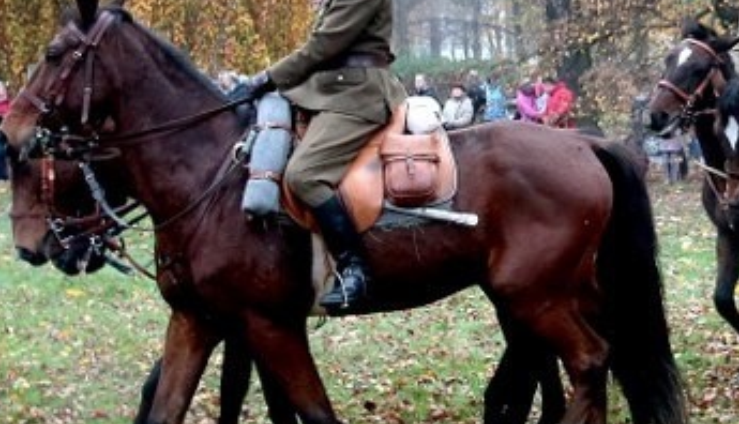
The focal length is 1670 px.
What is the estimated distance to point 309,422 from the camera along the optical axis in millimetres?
8170

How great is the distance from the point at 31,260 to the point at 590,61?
2072 centimetres

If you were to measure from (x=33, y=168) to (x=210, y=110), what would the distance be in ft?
3.11

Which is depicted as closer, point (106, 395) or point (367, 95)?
point (367, 95)

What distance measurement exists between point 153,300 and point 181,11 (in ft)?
26.2

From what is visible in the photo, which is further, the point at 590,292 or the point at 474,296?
the point at 474,296

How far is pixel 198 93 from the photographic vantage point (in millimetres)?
8550

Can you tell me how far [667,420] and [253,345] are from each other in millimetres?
2374

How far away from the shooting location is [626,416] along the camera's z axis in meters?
10.4

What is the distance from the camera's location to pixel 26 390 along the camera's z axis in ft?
38.5

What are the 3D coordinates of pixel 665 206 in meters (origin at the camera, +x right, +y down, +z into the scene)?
(4.19, -0.08, 23.47)

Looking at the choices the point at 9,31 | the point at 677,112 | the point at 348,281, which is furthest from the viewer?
the point at 9,31

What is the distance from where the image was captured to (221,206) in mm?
8244

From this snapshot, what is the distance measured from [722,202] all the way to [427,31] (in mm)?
62597

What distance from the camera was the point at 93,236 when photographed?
28.5 ft

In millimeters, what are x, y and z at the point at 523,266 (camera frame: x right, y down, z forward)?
(767, 271, 8273)

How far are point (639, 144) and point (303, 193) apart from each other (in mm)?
21153

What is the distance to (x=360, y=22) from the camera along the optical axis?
816cm

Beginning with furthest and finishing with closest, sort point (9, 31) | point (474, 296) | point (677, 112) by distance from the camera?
point (9, 31) → point (474, 296) → point (677, 112)

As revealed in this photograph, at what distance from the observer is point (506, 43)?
61574mm

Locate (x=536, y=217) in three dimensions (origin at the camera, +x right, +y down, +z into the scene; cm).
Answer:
(83, 3, 831)

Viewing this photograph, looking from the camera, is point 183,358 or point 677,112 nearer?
point 183,358

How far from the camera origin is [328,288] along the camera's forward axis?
325 inches
